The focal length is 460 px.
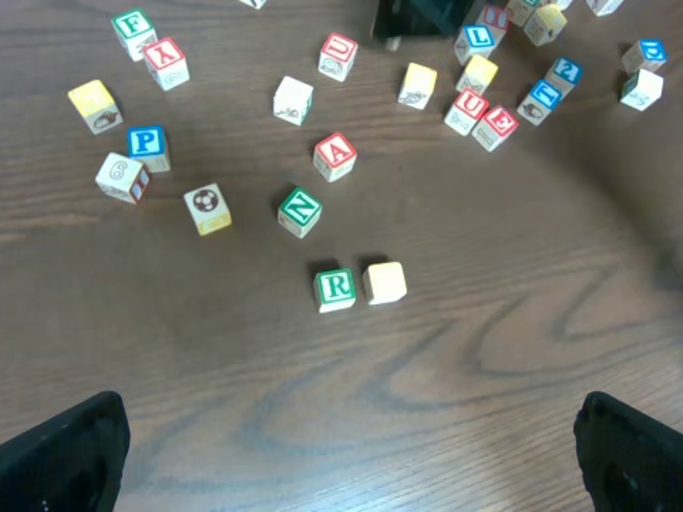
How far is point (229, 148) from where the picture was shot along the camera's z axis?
44.9cm

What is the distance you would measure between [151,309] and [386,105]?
0.31 m

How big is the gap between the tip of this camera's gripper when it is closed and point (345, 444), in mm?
316

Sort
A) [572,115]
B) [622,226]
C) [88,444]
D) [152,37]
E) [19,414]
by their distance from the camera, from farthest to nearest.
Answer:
[572,115], [622,226], [152,37], [19,414], [88,444]

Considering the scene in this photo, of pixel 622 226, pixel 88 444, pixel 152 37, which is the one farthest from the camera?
pixel 622 226

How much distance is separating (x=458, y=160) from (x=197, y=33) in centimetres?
30.5

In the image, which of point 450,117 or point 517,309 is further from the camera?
point 450,117

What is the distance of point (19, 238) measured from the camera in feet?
1.28

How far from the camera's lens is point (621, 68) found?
1.868 ft

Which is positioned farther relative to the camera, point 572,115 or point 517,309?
point 572,115

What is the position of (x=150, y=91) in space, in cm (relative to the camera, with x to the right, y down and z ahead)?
(-18.7, -16.1, 45.3)

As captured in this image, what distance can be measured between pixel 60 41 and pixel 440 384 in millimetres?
491

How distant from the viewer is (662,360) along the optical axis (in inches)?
18.00

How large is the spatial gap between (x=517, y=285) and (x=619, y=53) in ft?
1.18

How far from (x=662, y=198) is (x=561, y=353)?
0.23 meters

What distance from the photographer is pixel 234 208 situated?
43.2 cm

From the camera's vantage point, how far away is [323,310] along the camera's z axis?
16.15 inches

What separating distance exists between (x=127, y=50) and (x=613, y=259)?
54.0 centimetres

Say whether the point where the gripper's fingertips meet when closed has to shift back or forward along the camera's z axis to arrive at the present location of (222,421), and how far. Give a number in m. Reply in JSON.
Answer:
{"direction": "forward", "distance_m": 0.281}

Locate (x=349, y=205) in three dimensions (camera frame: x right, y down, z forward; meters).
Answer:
(0.008, -0.049, 0.453)

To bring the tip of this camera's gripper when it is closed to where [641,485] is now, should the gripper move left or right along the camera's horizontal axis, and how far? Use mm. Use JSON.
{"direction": "right", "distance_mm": 47}

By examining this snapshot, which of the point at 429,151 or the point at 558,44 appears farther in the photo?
the point at 558,44

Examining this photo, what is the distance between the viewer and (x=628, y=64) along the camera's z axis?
56.0 centimetres

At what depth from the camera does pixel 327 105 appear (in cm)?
48.2

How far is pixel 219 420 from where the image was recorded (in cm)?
37.6

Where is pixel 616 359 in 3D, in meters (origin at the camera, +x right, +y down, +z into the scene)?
(0.272, 0.102, 0.450)

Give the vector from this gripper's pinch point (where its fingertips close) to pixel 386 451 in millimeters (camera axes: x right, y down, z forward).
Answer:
(38, 132, 295)
